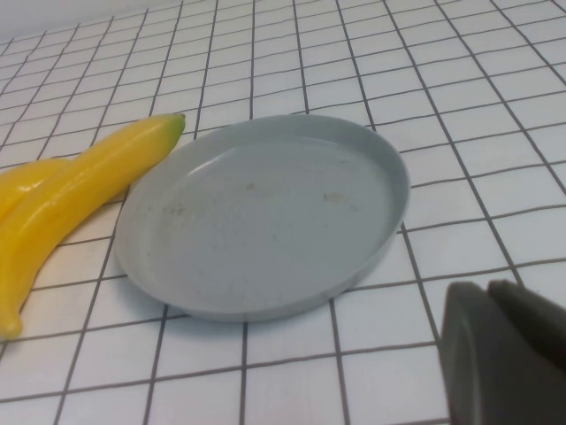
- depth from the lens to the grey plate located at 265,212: 34.4 centimeters
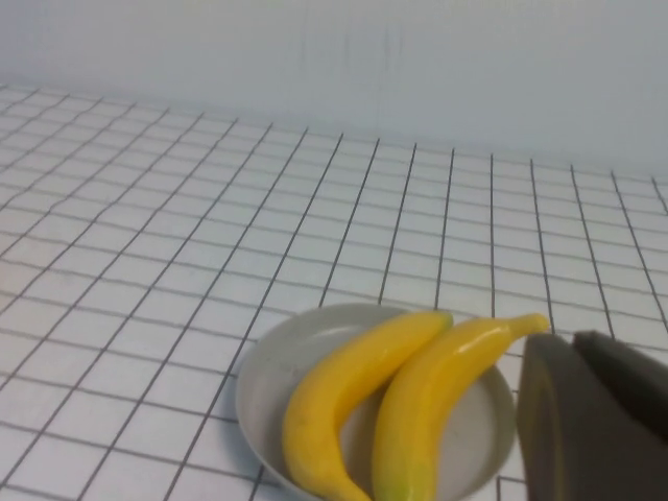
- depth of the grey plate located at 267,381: 43.6 centimeters
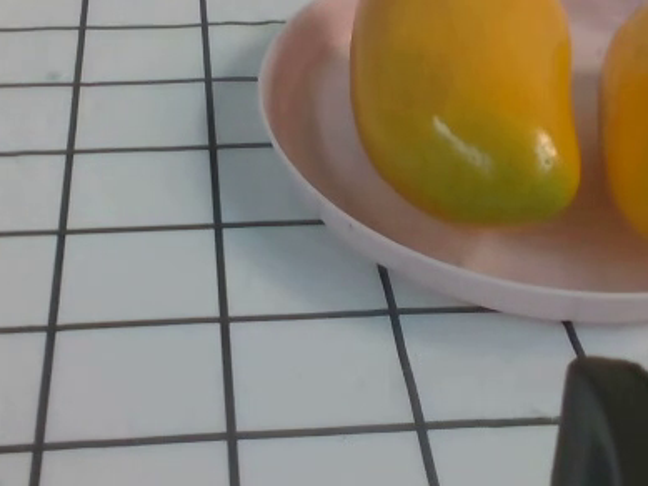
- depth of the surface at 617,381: 10.5 centimeters
